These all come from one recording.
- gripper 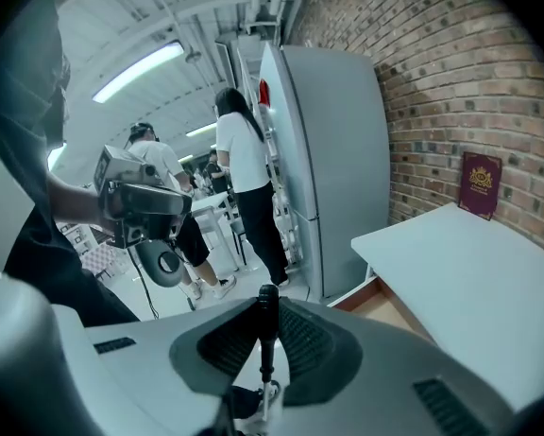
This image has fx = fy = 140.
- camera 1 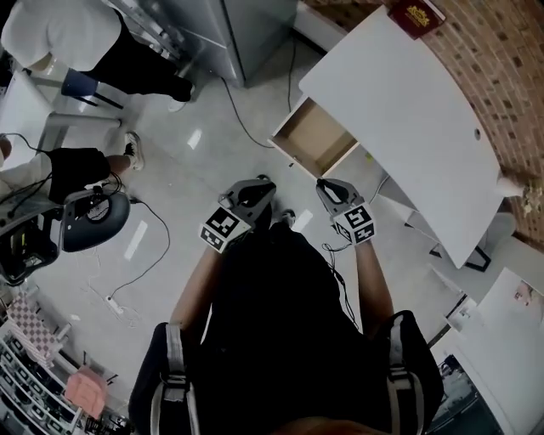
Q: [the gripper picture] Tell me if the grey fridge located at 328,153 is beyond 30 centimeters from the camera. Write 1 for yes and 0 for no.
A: 1
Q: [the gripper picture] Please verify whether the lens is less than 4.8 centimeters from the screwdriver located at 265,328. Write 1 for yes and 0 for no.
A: 0
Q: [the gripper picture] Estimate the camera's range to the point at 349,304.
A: about 38.7 centimeters
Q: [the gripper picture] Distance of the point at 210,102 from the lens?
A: about 250.8 centimeters
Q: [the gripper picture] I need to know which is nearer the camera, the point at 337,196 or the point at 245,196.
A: the point at 337,196
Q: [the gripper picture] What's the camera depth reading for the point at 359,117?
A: about 53.8 centimeters
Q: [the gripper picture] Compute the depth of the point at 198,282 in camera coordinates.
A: about 137.9 centimeters
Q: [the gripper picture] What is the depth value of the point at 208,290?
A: about 125.5 centimeters
